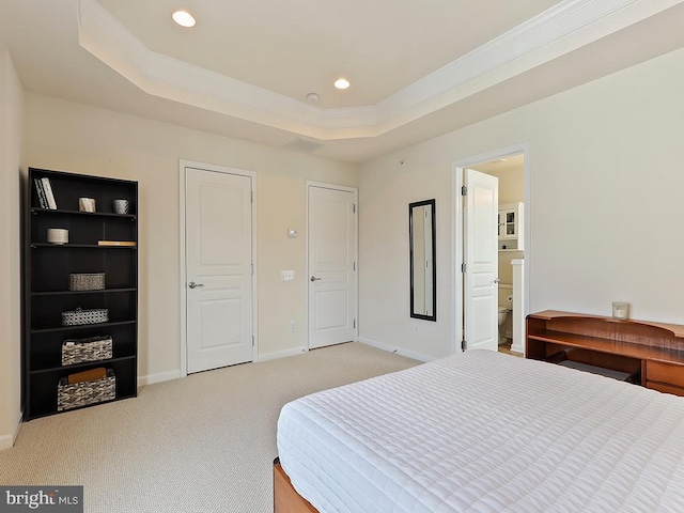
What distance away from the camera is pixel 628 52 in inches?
92.2

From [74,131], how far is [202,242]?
57.0 inches

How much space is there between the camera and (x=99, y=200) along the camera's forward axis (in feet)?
10.3

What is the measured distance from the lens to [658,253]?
242 cm

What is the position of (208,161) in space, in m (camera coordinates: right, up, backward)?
(-1.46, 1.04, -3.79)

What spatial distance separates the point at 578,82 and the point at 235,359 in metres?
4.20

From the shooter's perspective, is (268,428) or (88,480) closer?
(88,480)

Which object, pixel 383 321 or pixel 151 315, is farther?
pixel 383 321

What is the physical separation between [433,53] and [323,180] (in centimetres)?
222

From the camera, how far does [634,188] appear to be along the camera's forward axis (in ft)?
8.30

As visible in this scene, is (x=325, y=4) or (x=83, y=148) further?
(x=83, y=148)

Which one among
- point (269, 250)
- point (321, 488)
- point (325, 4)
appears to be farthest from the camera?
point (269, 250)

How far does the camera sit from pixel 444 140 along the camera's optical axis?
3865 mm

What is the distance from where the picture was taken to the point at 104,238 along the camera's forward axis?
10.4 ft

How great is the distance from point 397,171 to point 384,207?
0.51 metres

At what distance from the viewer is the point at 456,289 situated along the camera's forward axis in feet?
12.4

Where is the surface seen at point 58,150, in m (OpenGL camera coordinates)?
(-2.47, 0.92, -2.99)

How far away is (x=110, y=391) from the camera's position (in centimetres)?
296

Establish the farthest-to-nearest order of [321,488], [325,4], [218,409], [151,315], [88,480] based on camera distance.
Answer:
[151,315]
[218,409]
[325,4]
[88,480]
[321,488]

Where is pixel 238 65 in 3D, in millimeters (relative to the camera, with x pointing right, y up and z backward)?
(-903, 1670, -3016)

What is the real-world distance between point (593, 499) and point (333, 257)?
13.3 ft

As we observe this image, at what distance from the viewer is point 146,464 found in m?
2.07

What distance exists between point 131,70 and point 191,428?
2788 mm
